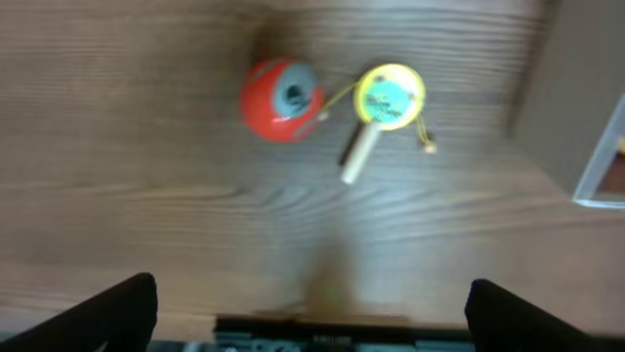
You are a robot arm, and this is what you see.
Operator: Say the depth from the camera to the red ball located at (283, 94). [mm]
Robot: ~198 millimetres
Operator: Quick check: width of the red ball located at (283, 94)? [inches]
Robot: ~2 inches
